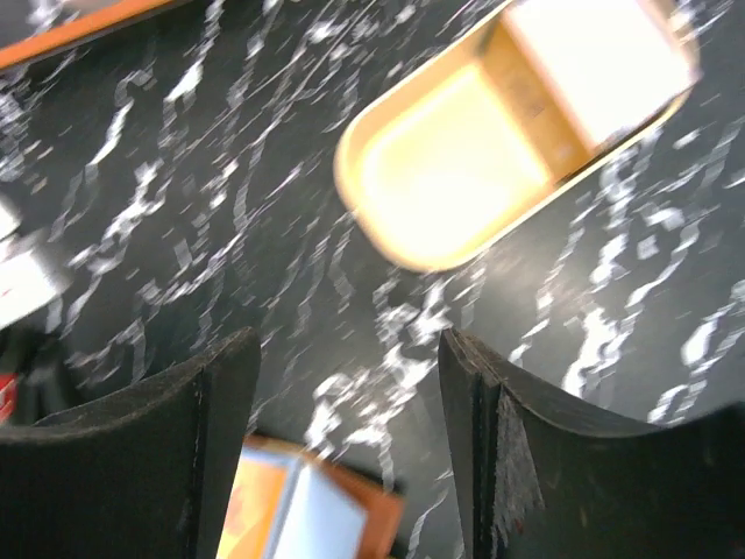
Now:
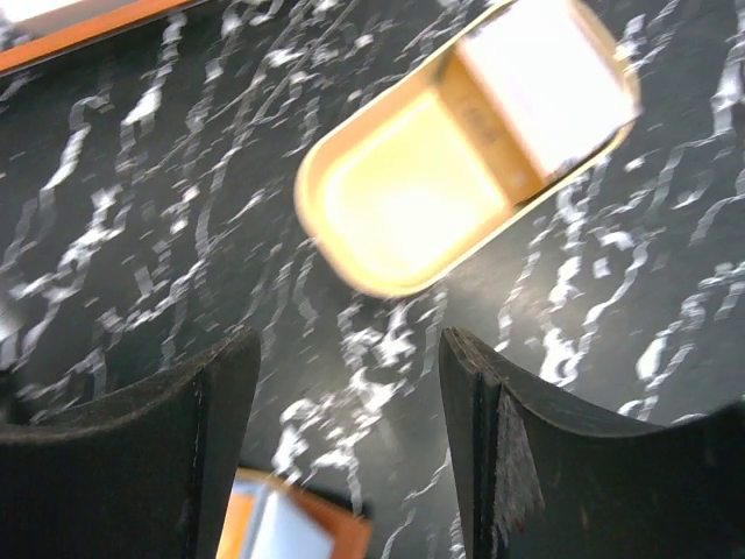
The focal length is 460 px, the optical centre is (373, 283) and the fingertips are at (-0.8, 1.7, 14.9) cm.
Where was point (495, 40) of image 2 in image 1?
[544, 5]
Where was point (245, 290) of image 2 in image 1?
[281, 265]
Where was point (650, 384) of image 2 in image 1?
[696, 370]
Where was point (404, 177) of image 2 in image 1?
[444, 152]
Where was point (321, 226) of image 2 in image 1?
[360, 199]
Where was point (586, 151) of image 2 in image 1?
[637, 123]
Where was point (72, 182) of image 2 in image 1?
[116, 157]
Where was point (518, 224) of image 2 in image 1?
[560, 199]
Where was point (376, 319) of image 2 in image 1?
[412, 296]
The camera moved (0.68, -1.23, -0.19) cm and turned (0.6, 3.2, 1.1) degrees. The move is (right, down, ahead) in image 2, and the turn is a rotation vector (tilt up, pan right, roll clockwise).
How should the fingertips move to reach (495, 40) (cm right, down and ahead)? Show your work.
Same point in image 1: (544, 5)
Lens distortion: small
Without the rotation = (544, 5) rotated by (-0.6, -3.2, -1.1) degrees = (509, 14)
Disparity in y = 14 − 40 = -26 px
Pixels from centre = 14 − 283 = -269 px
Depth = (focal length × move down − pixels from centre × move ahead) / disparity = (460 × (-1.23) − (-269) × (-0.19)) / (-26) = (-565.8 − 51.11) / (-26) = -616.91 / (-26) = 23.7 cm
Right of the camera ≈ 6.4 cm
Down from the camera ≈ -12.7 cm
From the fingertips = (right, down, depth) − fingertips = (6.4, -12.7, 23.7) − (-0.8, 1.7, 14.9) = (7.2, -14.4, 8.8) cm
Between the fingers? no
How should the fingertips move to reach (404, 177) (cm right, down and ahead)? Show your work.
Same point in image 1: (444, 152)
Lens distortion: small
Without the rotation = (444, 152) rotated by (-0.6, -3.2, -1.1) degrees = (415, 157)
Disparity in y = 157 − 177 = -20 px
Pixels from centre = 157 − 283 = -126 px
Depth = (focal length × move down − pixels from centre × move ahead) / disparity = (460 × (-1.23) − (-126) × (-0.19)) / (-20) = (-565.8 − 23.94) / (-20) = -589.74 / (-20) = 29.5 cm
Right of the camera = (x − centre x) × depth / focal length = (404 − 373) × 29.5 / 460 = 2.0 cm
Down from the camera = (y − centre y) × depth / focal length = (177 − 283) × 29.5 / 460 = -6.8 cm
From the fingertips = (right, down, depth) − fingertips = (2.0, -6.8, 29.5) − (-0.8, 1.7, 14.9) = (2.8, -8.5, 14.6) cm
Between the fingers? no
